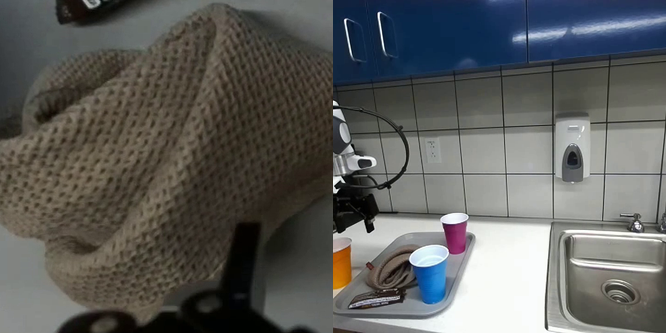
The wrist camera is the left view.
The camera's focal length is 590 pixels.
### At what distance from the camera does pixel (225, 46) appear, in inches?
Maybe 9.5 inches.

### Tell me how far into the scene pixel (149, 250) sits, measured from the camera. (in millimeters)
It's roughly 246 millimeters from the lens.

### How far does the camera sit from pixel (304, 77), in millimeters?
It's roughly 255 millimeters from the lens.

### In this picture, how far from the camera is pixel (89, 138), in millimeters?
246 millimeters or so.

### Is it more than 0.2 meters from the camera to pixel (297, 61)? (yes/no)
yes

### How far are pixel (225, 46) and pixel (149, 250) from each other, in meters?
Roughly 0.087 meters.

